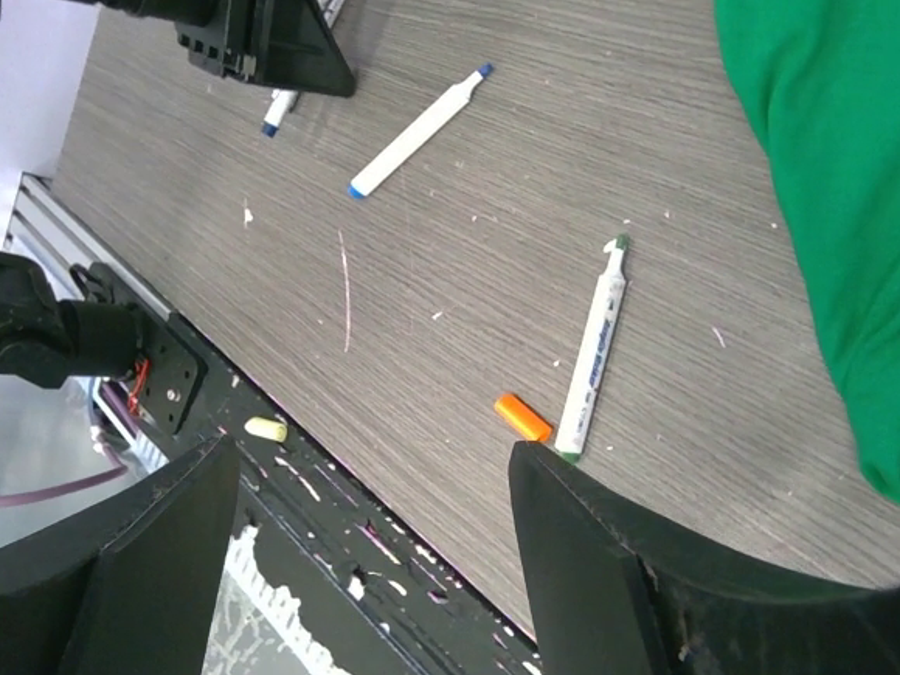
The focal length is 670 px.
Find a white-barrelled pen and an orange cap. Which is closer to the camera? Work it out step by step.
White-barrelled pen: pixel (456, 95), depth ≈ 37.2 cm
Orange cap: pixel (525, 421), depth ≈ 33.7 cm
Comparison: 33.7 < 37.2
Closer to the camera: orange cap
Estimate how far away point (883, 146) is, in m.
0.241
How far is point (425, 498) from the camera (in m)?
0.386
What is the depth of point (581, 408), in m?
0.320
